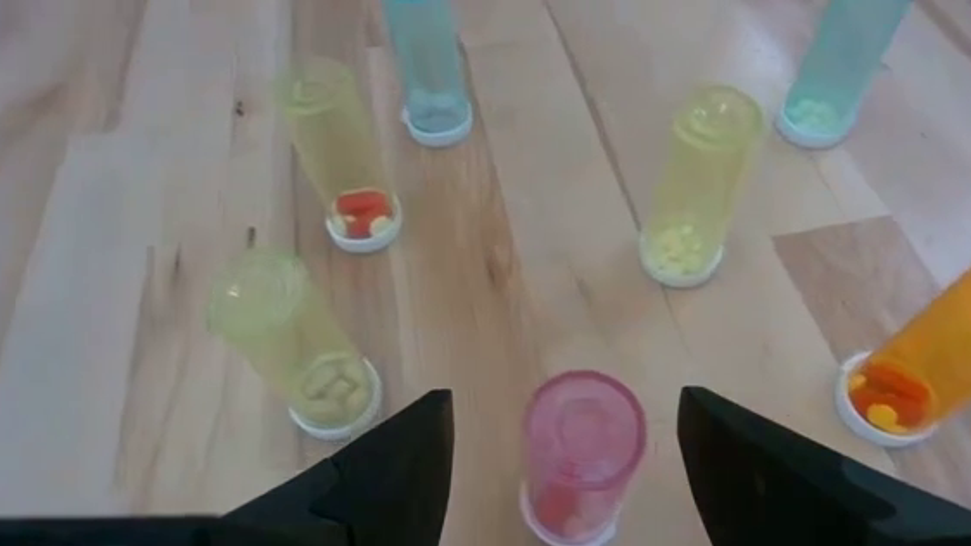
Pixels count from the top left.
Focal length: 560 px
I want a half-size crop that includes the pale yellow pill bottle at (717, 121). Which half do I discard, left or right? left
Would the pale yellow pill bottle at (717, 121) have to move rightward in the picture to reach its centre? no
After rotating the image 180 degrees, would the pink bottle at (583, 420) be shown higher than the pale yellow pill bottle at (717, 121)? yes
